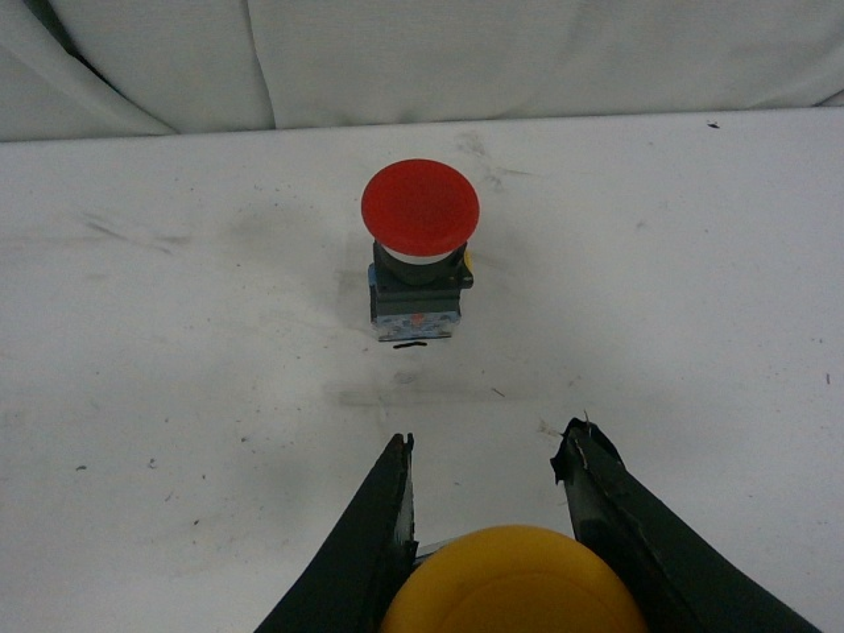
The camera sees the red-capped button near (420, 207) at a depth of 7 in.
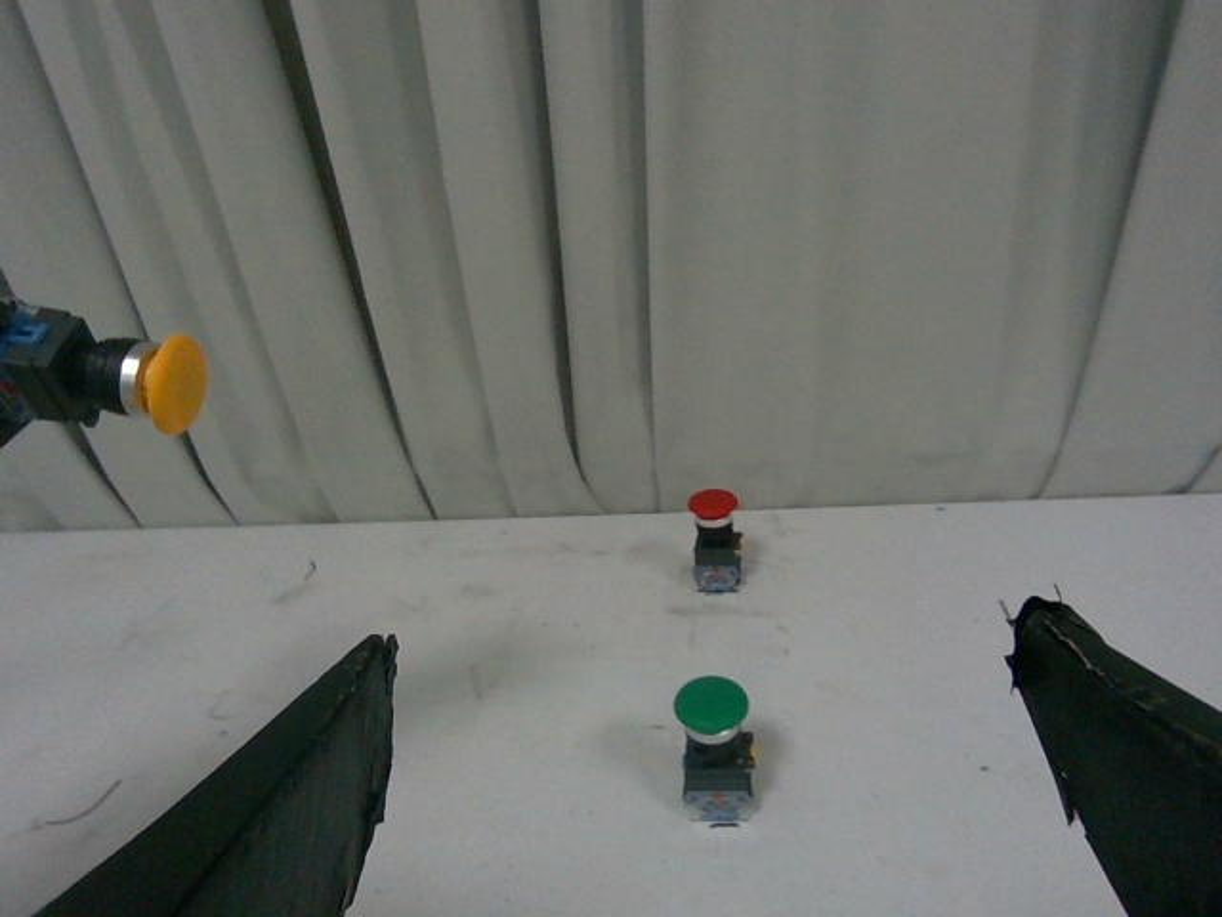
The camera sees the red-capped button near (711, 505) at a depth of 23 in.
